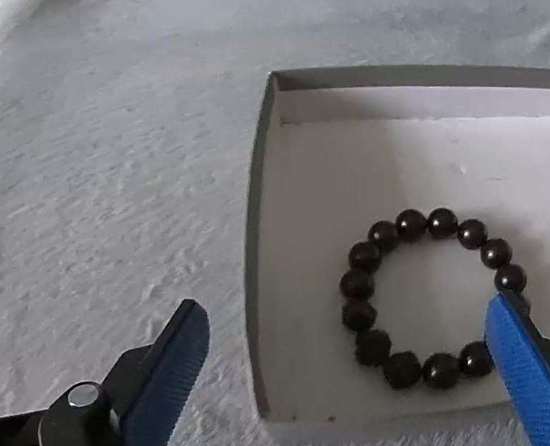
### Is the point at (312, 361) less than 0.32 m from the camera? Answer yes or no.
Yes

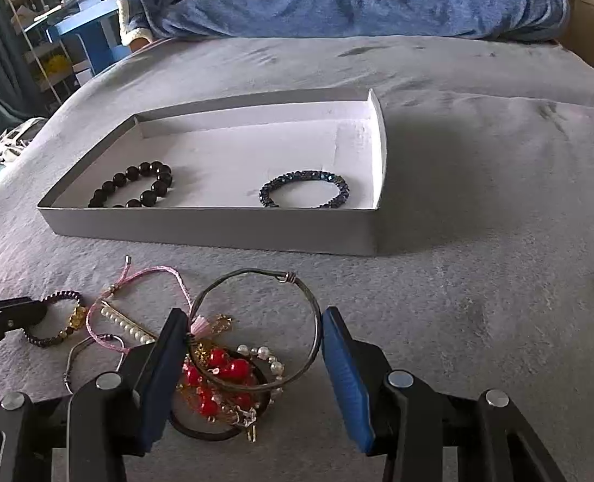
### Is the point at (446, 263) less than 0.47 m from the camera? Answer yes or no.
Yes

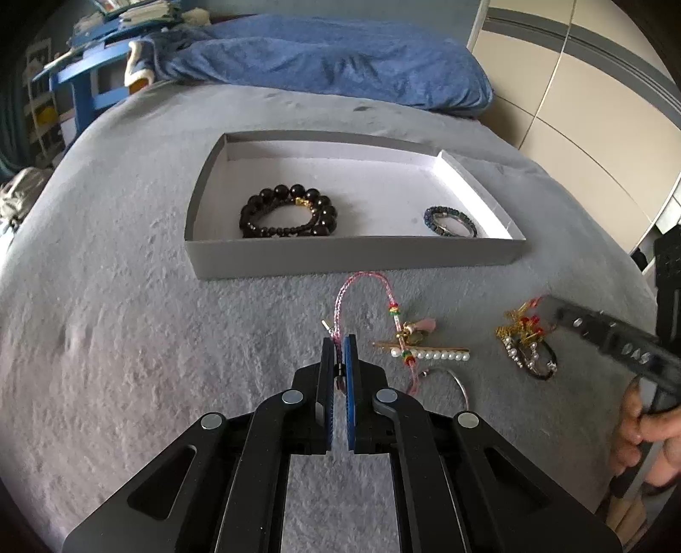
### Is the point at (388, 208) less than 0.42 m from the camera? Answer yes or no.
Yes

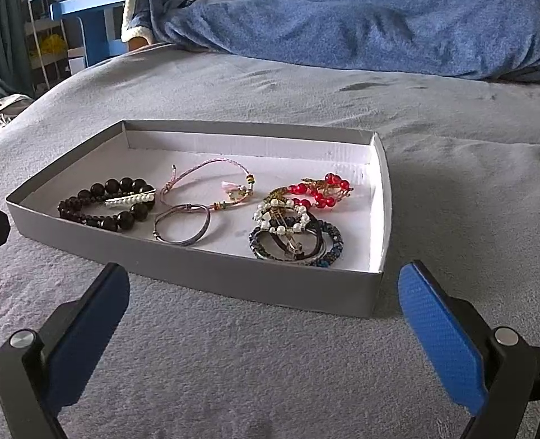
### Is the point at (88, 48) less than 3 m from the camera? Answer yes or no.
Yes

